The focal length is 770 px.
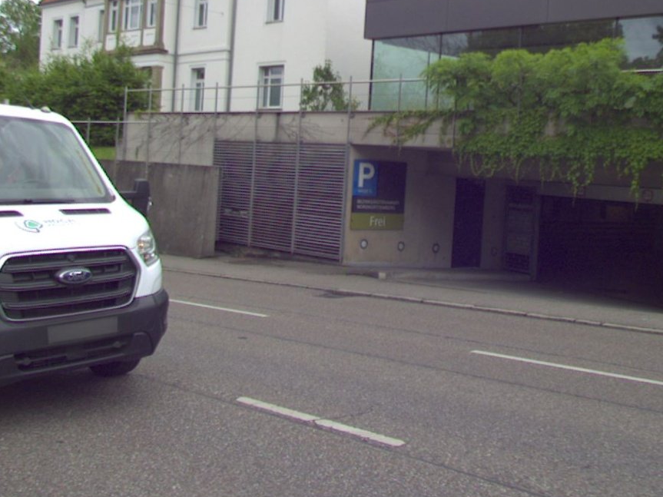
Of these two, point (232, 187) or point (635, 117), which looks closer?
point (635, 117)

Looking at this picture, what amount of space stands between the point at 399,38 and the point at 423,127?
7.63m

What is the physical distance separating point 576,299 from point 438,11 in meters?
9.17

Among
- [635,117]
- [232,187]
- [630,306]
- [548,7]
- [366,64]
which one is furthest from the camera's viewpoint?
[366,64]

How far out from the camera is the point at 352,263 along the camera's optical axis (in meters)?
17.2

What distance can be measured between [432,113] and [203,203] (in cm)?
629

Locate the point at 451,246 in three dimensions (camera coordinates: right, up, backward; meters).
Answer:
(2.98, 0.08, -18.96)

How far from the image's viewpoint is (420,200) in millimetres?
18213

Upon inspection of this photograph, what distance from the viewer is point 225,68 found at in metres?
31.4

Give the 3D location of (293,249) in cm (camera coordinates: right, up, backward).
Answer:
(-83, 1, -1749)

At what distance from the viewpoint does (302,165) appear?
17355 millimetres

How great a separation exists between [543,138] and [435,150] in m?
3.24

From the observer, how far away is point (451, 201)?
61.5ft

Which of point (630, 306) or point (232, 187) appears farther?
point (232, 187)

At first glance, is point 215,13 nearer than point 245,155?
No

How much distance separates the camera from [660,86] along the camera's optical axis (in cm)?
1169

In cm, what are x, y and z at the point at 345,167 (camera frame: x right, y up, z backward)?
(32, 174, -1680)

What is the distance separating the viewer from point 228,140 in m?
19.1

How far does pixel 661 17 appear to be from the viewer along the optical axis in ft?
55.5

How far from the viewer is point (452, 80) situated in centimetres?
1451

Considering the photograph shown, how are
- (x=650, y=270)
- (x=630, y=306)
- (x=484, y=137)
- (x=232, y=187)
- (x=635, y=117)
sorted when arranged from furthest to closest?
(x=650, y=270) → (x=232, y=187) → (x=630, y=306) → (x=484, y=137) → (x=635, y=117)

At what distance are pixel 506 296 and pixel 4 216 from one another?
9.92 meters

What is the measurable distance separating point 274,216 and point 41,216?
11.8 meters
